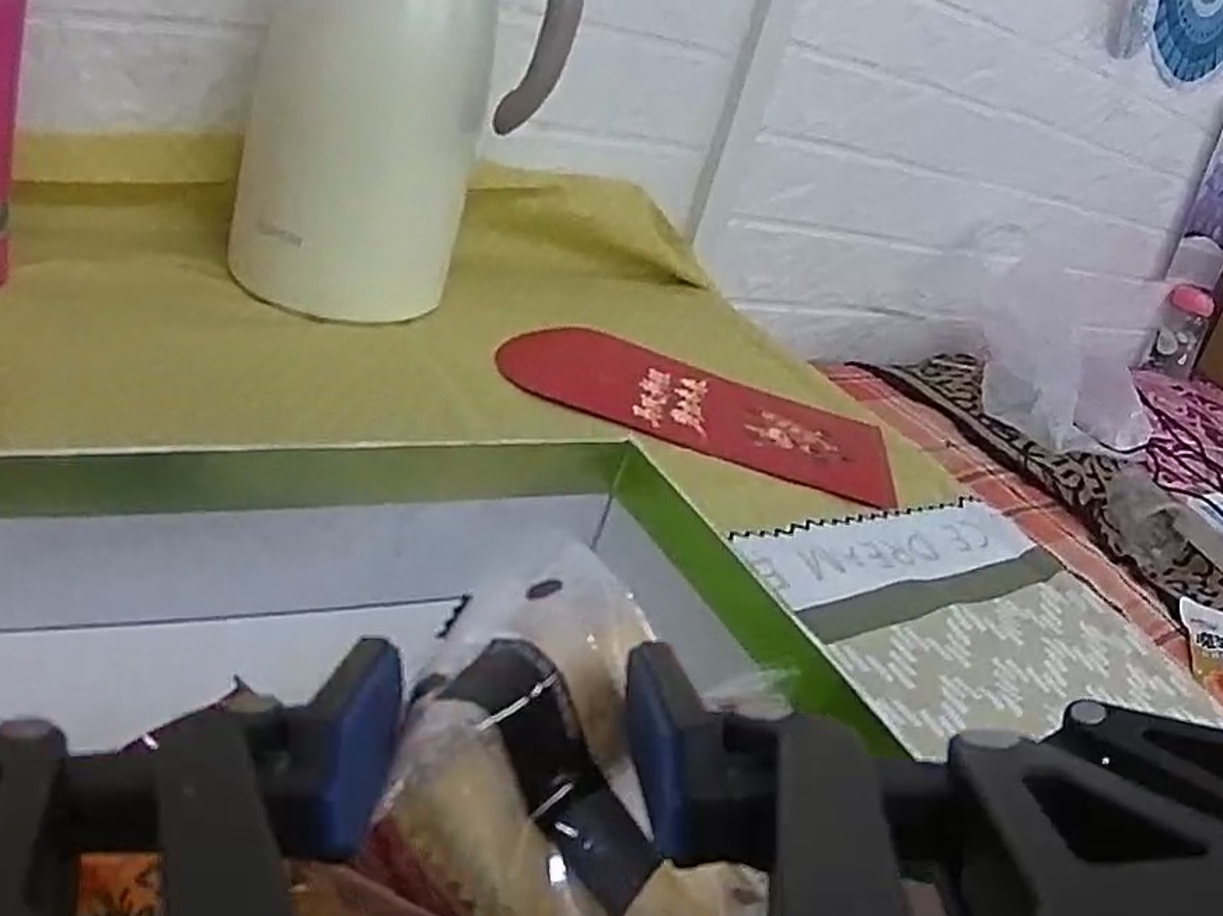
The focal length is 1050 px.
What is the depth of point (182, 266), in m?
0.576
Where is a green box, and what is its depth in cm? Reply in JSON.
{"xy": [205, 471], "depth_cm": 30.0}
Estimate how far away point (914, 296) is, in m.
1.014
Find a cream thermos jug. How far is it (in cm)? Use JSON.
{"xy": [387, 97], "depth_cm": 52.0}
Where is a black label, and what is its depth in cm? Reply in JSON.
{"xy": [534, 741], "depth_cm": 13.9}
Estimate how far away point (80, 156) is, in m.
0.554
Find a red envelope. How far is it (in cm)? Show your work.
Pixel: (688, 412)
Endpoints: (504, 343), (891, 476)
Size in the image = sqrt((891 - 504)**2 + (476 - 343)**2) = 409 px
Real size ~ 23.2 cm
Distance = focal length * real size / size in the image = 1050 * 23.2 / 409 = 59.6 cm
